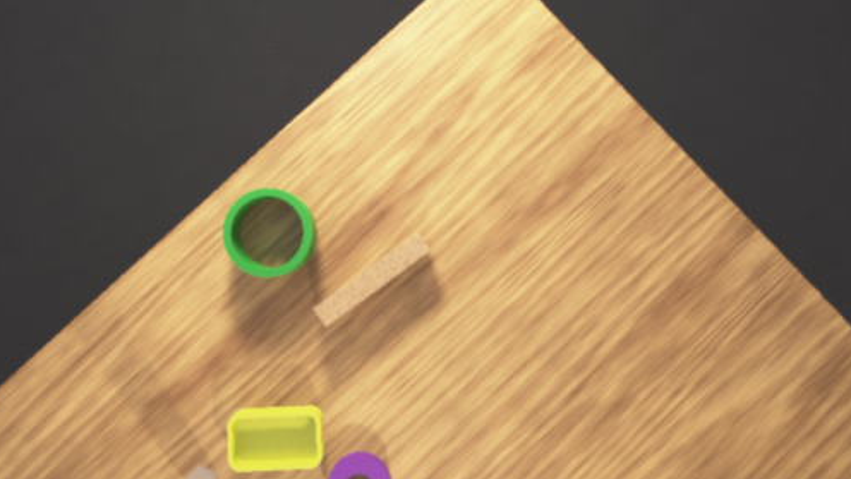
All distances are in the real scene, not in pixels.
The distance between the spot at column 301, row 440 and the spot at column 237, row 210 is 257 millimeters.
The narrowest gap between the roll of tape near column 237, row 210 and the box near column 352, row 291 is 45 millimeters.
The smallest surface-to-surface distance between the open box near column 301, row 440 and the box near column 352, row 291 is 89 millimeters.
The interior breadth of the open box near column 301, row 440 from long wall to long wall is 50 millimeters.
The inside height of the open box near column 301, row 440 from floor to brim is 21 millimeters.
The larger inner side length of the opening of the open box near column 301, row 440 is 89 millimeters.
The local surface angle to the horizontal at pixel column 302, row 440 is 0 deg.
